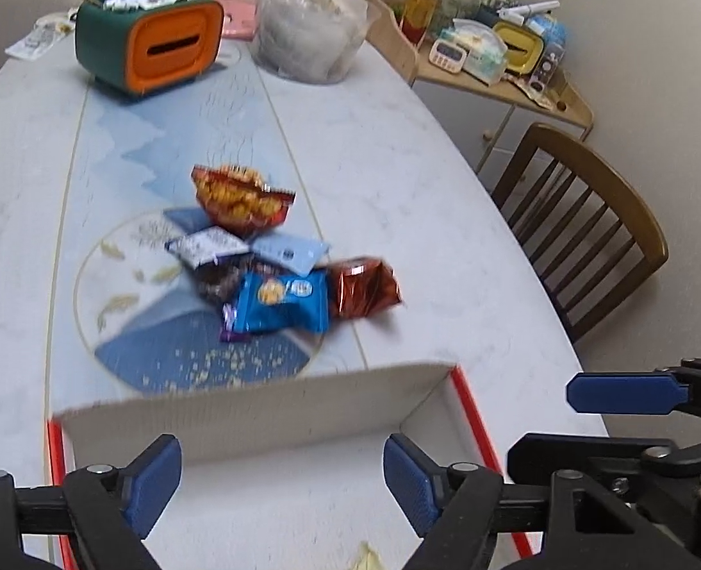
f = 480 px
- Along the viewing direction, how far away is the box seen at 263,409 (cm)?
= 30.8
- Between pixel 213,240 and pixel 241,251, what's the distance (cm)?
= 3.6
- What's the distance to pixel 403,256 from the camera position (cm)?
= 58.0
- Report the depth value at pixel 554,100. I need it in cm.
= 118.1
